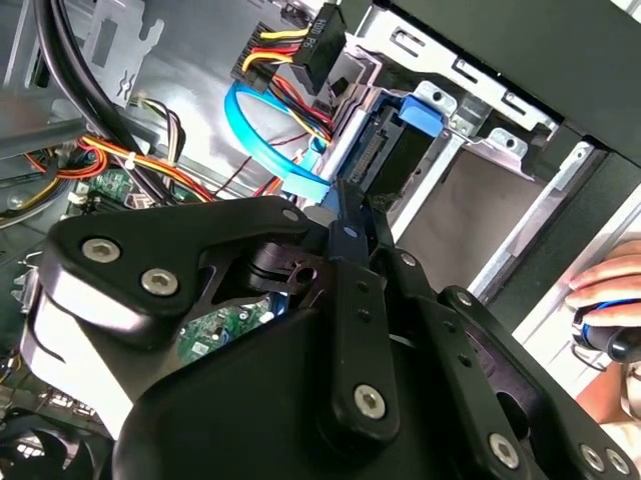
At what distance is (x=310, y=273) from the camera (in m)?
0.114

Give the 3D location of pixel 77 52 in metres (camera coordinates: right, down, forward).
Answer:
(-0.107, -0.082, 0.174)

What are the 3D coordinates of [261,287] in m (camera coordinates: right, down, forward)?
(-0.016, 0.014, 0.112)

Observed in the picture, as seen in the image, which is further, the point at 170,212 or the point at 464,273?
the point at 464,273

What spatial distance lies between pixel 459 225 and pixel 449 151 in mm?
101

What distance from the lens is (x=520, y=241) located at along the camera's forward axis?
6.43 inches

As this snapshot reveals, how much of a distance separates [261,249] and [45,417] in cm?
34.1

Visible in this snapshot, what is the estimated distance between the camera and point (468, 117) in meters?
0.154

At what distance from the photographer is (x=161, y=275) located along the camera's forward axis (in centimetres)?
7.3

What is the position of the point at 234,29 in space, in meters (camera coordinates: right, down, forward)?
(-0.060, -0.148, 0.280)

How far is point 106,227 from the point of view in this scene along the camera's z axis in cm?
7.6

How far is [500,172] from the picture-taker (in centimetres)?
22.6

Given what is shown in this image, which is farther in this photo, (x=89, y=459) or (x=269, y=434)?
(x=89, y=459)

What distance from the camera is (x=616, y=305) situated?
33.1cm

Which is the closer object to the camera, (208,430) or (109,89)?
(208,430)

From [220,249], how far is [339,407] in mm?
46

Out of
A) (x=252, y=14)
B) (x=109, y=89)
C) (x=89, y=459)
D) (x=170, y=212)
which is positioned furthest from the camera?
(x=89, y=459)

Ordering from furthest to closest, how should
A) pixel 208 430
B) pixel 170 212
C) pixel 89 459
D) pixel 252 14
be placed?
pixel 89 459 > pixel 252 14 > pixel 170 212 > pixel 208 430

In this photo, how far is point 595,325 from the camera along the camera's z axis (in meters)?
0.344

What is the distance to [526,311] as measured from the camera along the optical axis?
0.554 feet

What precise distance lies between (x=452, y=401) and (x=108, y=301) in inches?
2.47

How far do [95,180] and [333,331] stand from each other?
29.2cm

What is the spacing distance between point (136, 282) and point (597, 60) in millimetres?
157
